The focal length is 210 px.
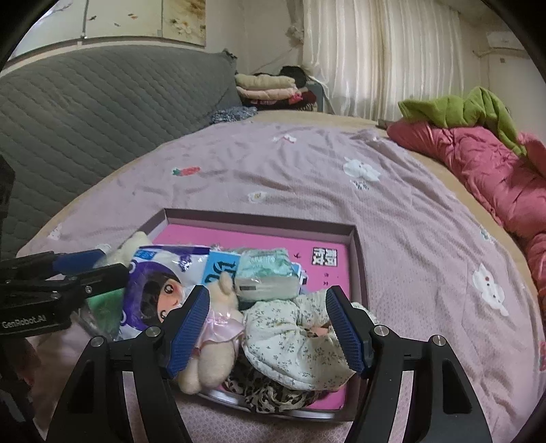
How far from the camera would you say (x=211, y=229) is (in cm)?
31.2

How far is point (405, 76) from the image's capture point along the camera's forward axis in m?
1.598

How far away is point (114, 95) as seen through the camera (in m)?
0.504

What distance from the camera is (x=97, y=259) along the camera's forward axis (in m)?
0.156

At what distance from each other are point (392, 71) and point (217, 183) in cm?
269.1

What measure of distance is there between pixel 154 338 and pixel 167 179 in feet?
1.556

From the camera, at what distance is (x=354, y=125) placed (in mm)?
995

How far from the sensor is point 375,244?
0.857 ft

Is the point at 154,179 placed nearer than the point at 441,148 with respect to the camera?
Yes

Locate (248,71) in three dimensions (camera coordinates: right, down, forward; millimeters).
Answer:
(-247, -1924, 1953)

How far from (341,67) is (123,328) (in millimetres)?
2829

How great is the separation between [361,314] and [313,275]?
0.147 m

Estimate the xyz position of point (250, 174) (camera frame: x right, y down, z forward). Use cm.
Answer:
(-4.0, -12.1, 42.4)

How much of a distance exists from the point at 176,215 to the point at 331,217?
248mm

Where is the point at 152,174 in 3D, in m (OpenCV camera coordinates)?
(-0.313, -0.158, 0.488)

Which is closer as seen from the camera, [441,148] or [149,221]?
[149,221]

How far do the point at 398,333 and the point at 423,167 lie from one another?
539 mm

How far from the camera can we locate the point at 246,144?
1.991ft

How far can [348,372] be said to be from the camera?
0.087 meters

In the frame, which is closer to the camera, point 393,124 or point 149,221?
point 149,221

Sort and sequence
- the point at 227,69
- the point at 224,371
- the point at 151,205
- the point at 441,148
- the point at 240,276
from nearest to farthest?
the point at 224,371 → the point at 240,276 → the point at 151,205 → the point at 441,148 → the point at 227,69

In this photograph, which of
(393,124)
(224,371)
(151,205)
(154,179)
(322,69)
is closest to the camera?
(224,371)

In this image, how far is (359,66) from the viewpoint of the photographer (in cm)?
173.5
